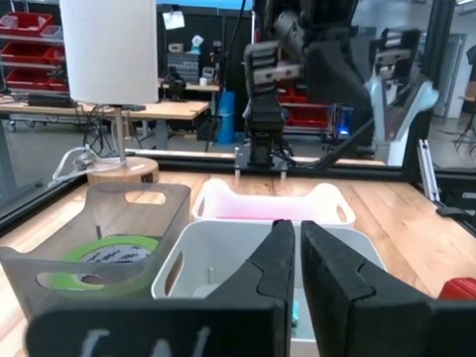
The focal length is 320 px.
the green tape seen at (115, 248) left/right from fingers: 199 millimetres left.
gripper-frame vertical shift to the green tape seen at (115, 248): 154 millimetres down.
TCP to the green tape seen at (115, 248) along tool axis: 242 millimetres.
